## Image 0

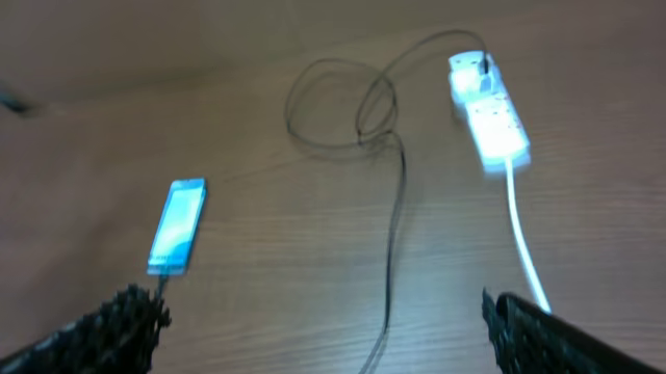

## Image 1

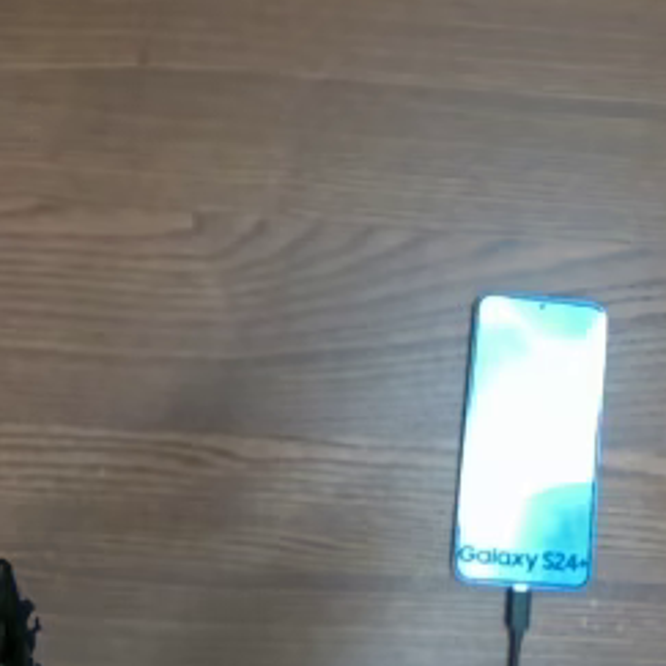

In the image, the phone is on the right.
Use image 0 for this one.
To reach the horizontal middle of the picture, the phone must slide right.
